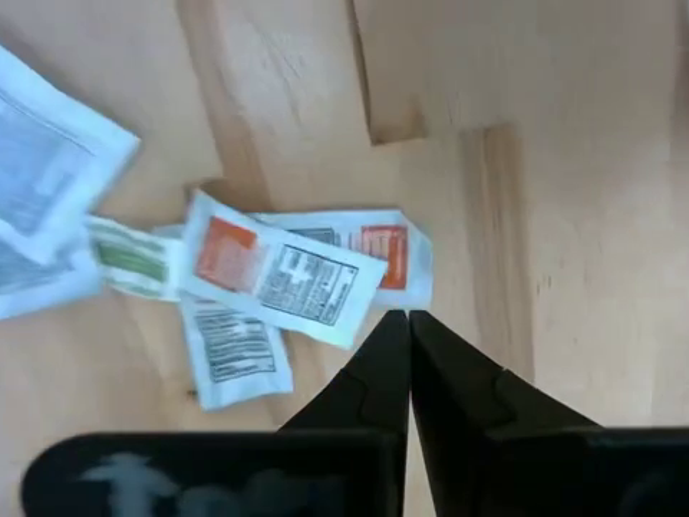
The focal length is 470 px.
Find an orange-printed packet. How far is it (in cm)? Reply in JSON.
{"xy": [300, 285], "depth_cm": 15.0}
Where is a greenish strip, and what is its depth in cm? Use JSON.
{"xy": [119, 257], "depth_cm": 14.4}
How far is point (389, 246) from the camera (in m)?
0.147
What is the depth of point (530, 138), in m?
0.138
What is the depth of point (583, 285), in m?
0.158
